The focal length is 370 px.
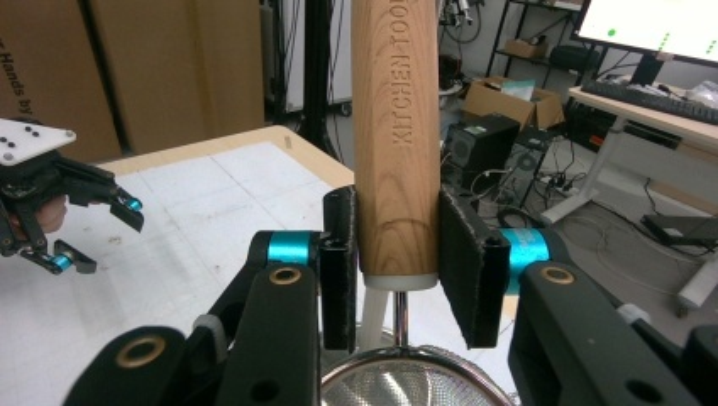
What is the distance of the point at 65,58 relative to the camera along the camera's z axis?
61.96 inches

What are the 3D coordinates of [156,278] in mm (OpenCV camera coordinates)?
(-253, 95, 459)

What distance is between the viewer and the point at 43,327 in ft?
1.28

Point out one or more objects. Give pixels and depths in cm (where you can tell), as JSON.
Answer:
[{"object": "wooden handle", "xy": [395, 134], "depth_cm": 8.6}, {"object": "mesh strainer bowl", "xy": [407, 384]}]

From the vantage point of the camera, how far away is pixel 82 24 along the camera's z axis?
5.110ft

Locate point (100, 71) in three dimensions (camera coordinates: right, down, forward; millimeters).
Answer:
(-1203, -610, 1704)

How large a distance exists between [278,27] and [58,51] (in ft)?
3.15

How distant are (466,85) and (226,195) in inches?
114.08

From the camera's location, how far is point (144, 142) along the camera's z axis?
188.1 centimetres

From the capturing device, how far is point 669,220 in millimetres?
1706

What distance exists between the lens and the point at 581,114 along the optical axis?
255.7cm

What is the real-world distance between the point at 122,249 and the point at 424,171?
534 millimetres

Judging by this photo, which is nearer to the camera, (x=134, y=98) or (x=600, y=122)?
(x=134, y=98)

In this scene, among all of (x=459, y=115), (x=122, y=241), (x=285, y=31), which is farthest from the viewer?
(x=459, y=115)

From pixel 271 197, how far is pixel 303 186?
0.06 m

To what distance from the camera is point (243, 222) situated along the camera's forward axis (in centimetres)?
56.4

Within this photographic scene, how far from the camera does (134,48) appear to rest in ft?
5.45

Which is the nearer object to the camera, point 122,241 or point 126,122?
point 122,241
